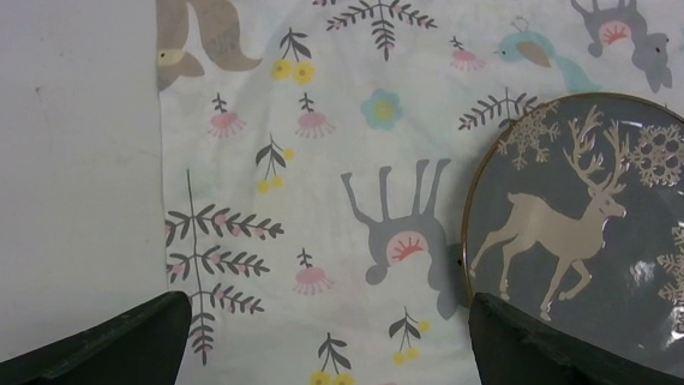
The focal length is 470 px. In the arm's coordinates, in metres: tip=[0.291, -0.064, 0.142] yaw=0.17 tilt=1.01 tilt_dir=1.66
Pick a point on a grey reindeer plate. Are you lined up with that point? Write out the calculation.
Grey reindeer plate: at (597, 208)
Where the gripper would land if it went straight down: (307, 304)
Offset right in the picture: about 0.193 m
Offset up in the picture: about 0.063 m
Picture right, in the arm's axes = (cos(yaw), sin(yaw)) = (cos(0.17), sin(0.17)) = (0.986, 0.169)
Picture up, in the arm's axes = (-sin(yaw), cos(yaw)) = (-0.169, 0.986)
Move = offset right * picture right + offset up * picture up = 0.193 * (0.986, 0.169) + 0.063 * (-0.169, 0.986) = (0.180, 0.095) m
New position = tip + move = (0.291, -0.064) + (0.180, 0.095) = (0.471, 0.031) m
Distance to move = sqrt(0.180^2 + 0.095^2) = 0.204 m
Lined up (within 0.02 m)? 0.204 >= 0.02, so no
